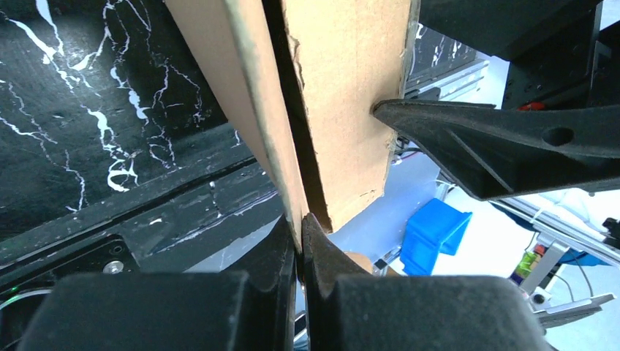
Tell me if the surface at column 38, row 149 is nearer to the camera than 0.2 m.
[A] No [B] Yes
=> [A]
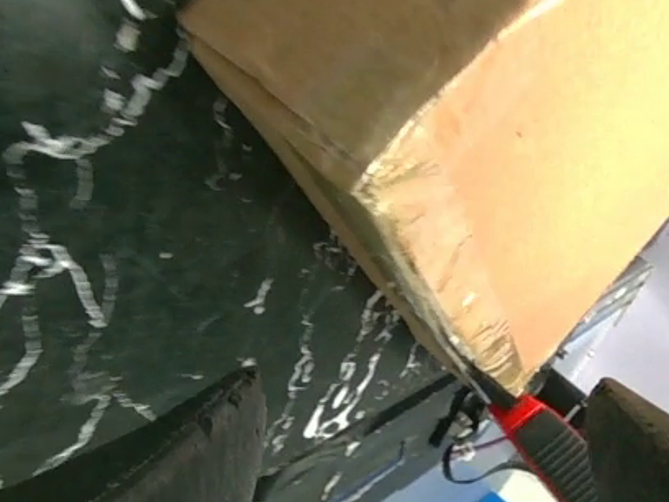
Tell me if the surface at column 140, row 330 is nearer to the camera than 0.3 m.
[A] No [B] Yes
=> [B]
